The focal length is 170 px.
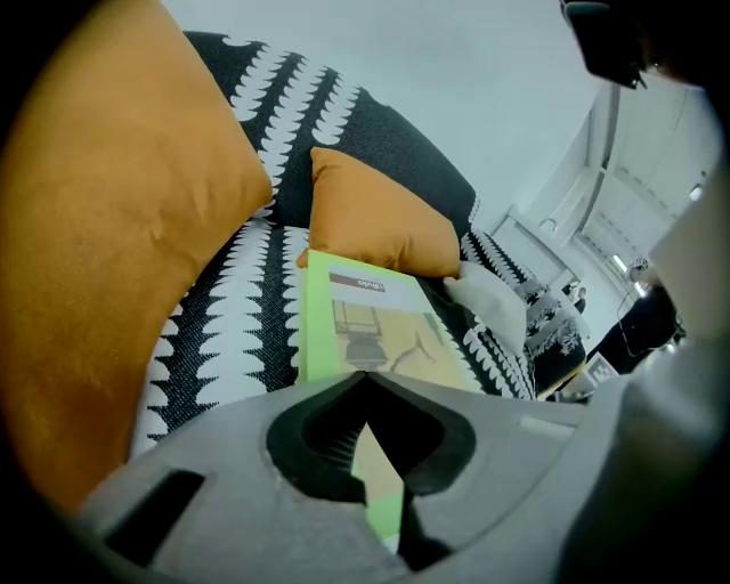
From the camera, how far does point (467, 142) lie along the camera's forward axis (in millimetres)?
375

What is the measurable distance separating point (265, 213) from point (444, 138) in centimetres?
48.9

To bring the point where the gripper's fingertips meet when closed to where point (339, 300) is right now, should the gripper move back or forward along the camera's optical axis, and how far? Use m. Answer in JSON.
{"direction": "forward", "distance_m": 0.044}

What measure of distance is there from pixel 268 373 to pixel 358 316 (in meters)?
0.085

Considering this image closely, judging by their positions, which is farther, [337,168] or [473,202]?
[473,202]

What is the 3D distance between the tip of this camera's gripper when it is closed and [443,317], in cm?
21.1

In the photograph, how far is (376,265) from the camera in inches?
9.83

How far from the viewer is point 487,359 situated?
264 millimetres

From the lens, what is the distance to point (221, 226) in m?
0.126

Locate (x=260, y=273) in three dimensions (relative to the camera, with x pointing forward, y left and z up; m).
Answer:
(0.169, 0.111, 0.018)

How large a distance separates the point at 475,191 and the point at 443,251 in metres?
0.388

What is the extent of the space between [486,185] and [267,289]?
0.807 meters

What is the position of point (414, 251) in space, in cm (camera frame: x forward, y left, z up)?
(26.8, -8.3, 6.2)

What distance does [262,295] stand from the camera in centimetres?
15.0

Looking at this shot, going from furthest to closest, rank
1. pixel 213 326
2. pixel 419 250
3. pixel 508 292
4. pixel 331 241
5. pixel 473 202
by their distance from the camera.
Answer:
pixel 473 202
pixel 508 292
pixel 419 250
pixel 331 241
pixel 213 326

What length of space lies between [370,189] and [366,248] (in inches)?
3.31

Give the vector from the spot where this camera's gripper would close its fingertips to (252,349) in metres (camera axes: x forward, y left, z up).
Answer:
(0.004, 0.092, 0.008)

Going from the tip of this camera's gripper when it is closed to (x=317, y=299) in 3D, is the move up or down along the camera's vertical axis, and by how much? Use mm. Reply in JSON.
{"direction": "up", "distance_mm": 45}

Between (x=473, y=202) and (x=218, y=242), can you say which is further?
(x=473, y=202)

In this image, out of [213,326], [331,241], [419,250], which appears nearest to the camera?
[213,326]

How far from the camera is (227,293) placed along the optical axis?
0.436 ft

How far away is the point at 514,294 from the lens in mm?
342

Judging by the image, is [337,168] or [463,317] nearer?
[337,168]

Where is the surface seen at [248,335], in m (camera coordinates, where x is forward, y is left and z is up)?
(0.119, 0.091, -0.036)

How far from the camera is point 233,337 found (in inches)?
4.43

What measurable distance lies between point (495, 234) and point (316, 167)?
99.8 centimetres

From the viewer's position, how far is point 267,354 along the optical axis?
11.7 cm
